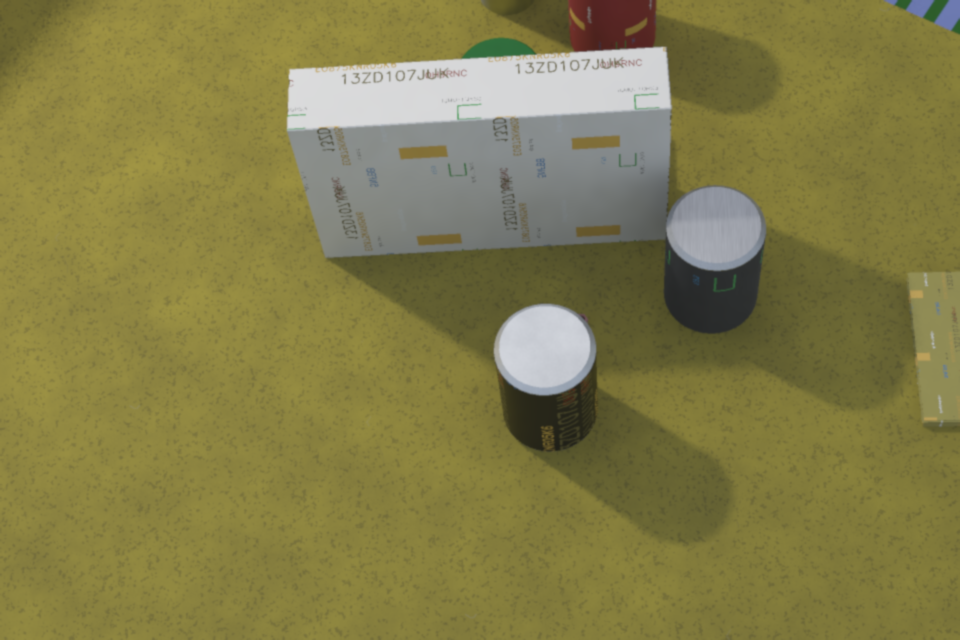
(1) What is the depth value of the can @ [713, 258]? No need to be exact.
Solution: 1.3 metres
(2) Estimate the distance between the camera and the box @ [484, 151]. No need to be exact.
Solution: 1.3 metres
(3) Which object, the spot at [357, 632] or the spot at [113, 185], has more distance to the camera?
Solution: the spot at [113, 185]
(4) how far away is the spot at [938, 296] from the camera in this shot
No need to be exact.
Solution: 1.4 metres
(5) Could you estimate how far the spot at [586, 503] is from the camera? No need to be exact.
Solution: 1.3 metres
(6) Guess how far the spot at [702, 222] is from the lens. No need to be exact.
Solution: 1.3 metres
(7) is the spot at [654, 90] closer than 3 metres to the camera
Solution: yes
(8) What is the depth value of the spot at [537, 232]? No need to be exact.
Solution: 1.4 metres
